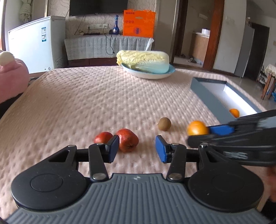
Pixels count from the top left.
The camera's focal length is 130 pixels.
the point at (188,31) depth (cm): 295
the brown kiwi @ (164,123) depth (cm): 23
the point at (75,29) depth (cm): 166
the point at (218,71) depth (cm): 246
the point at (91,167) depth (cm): 7
